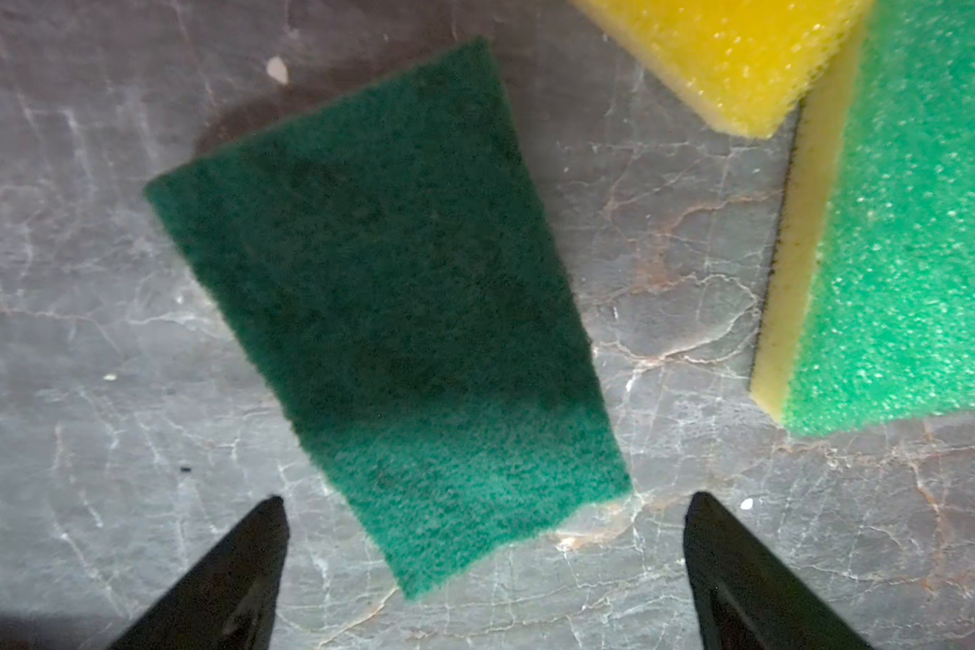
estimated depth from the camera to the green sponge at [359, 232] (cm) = 9.4
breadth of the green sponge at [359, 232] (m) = 0.066
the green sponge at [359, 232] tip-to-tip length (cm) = 11.1
